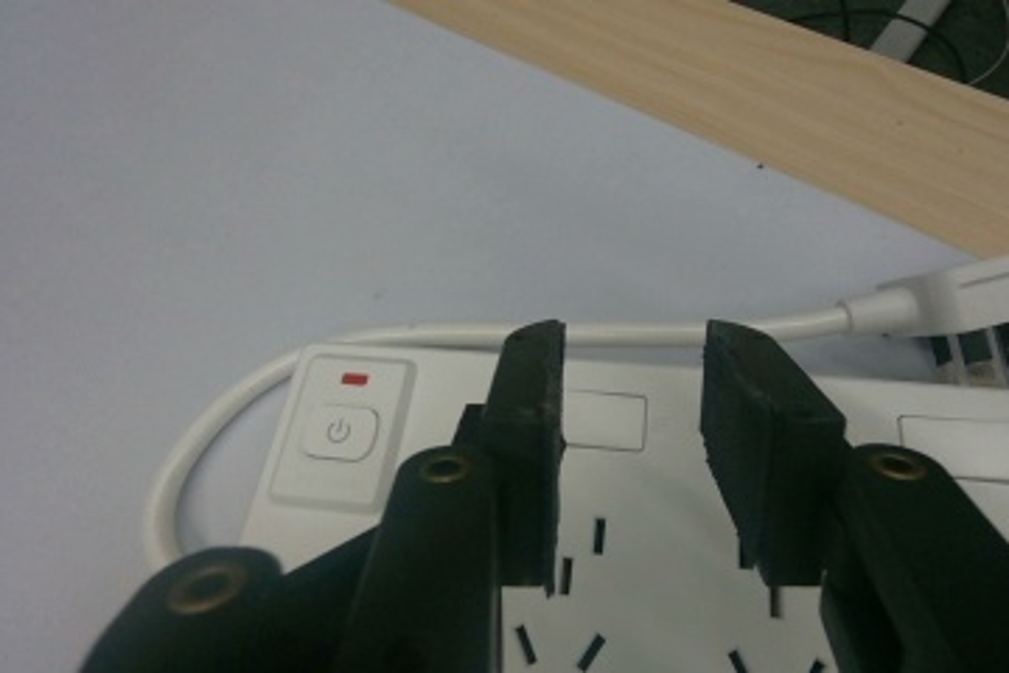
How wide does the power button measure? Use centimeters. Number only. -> 1.2
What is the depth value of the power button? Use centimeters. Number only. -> 14.7
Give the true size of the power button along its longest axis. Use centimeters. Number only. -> 1.8
